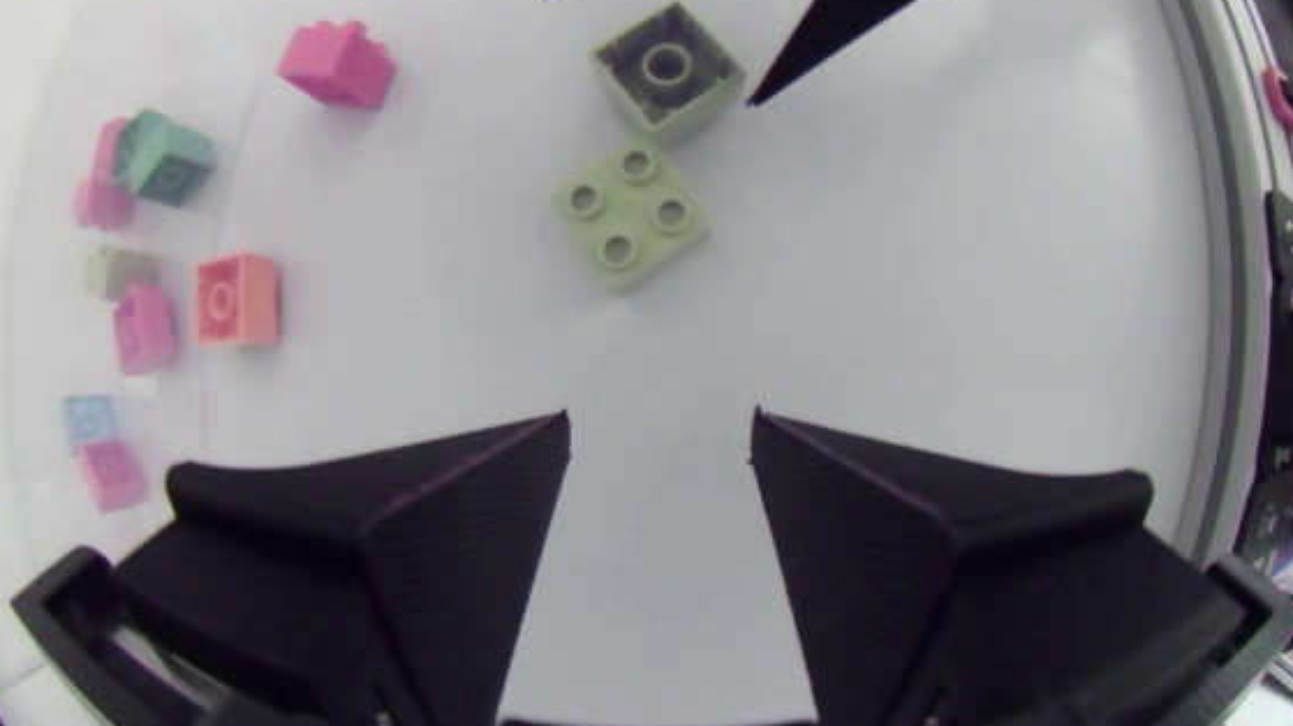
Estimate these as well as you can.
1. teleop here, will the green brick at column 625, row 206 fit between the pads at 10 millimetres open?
No
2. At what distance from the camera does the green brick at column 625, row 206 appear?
133 millimetres
